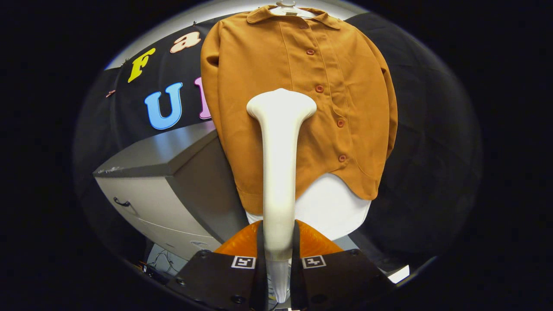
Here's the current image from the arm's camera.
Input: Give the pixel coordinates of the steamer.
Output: [279, 164]
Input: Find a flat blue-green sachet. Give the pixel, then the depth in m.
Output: no flat blue-green sachet visible
